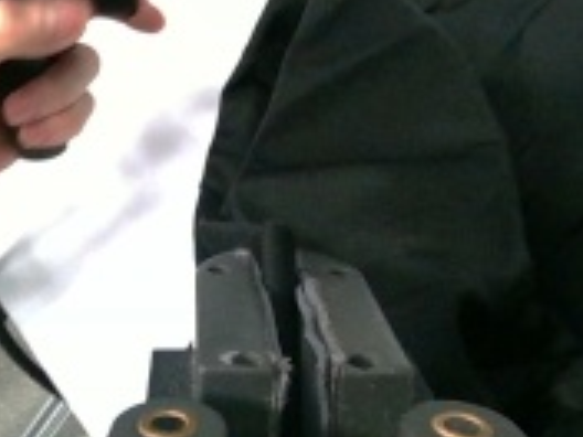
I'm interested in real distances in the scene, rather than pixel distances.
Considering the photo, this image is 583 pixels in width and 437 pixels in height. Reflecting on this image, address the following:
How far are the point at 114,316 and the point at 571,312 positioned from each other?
18.9 centimetres

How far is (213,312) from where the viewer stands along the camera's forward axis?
0.091m

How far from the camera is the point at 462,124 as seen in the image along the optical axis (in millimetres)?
182

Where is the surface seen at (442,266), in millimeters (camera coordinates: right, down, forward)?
(33, 11, 169)

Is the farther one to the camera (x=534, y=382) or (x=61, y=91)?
(x=61, y=91)

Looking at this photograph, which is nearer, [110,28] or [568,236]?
[568,236]

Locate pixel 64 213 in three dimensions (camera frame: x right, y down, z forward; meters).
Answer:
(-0.123, -0.003, 0.378)

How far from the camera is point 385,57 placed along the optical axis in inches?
7.40

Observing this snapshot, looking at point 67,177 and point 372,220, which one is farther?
point 67,177

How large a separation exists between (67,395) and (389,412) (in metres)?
0.250

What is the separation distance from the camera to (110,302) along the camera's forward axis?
31.2cm

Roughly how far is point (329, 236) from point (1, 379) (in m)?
1.535

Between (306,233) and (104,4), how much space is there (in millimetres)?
144

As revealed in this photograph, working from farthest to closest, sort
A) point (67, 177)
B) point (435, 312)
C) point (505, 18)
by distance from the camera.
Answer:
point (67, 177), point (505, 18), point (435, 312)

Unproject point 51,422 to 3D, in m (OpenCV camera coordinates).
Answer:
(-0.473, 0.402, 1.353)

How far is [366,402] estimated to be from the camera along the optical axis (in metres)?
0.078

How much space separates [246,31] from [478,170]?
0.203m

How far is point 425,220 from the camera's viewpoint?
6.85 inches

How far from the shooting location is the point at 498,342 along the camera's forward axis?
180 mm

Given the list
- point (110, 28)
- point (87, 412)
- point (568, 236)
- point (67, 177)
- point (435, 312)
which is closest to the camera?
point (435, 312)

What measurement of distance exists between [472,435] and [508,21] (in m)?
0.185

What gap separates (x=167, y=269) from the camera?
0.982 ft

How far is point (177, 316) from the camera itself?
11.01 inches
